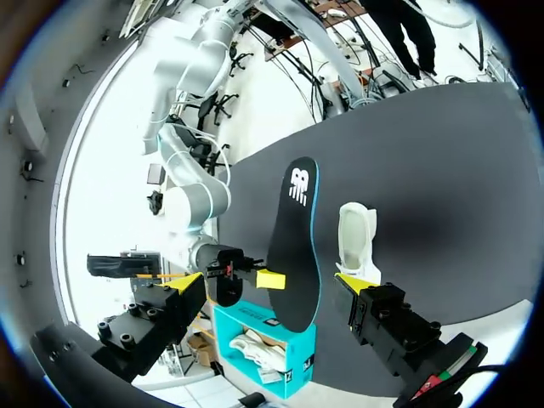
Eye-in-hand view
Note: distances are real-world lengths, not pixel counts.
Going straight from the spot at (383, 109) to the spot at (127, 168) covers 3.3 meters.
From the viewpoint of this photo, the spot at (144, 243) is 2.3 meters away.
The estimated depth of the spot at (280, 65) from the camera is 2.0 meters.
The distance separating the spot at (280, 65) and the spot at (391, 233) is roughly 2.7 meters.
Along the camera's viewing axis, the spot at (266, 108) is 2.1 meters out.
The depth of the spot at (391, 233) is 0.4 meters.
